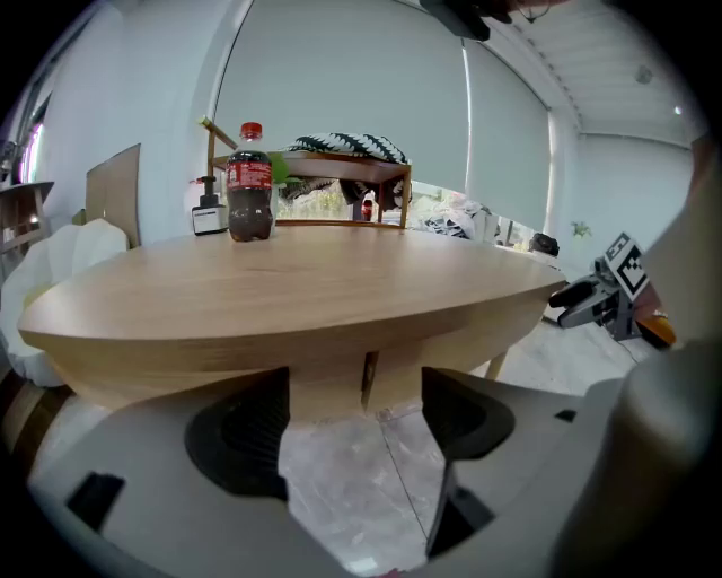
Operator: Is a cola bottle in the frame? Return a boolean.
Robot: True
